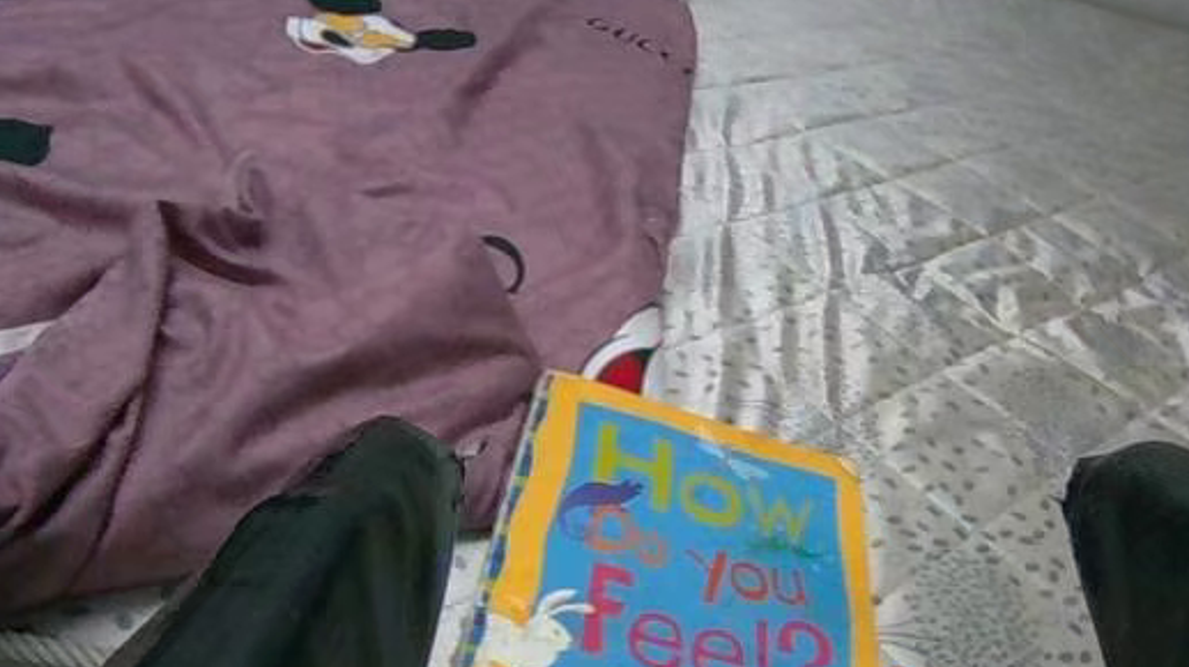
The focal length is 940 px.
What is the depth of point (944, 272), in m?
0.668
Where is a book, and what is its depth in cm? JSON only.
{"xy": [677, 601], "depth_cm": 37.7}
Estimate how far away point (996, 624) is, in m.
0.429
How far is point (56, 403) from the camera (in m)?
0.314
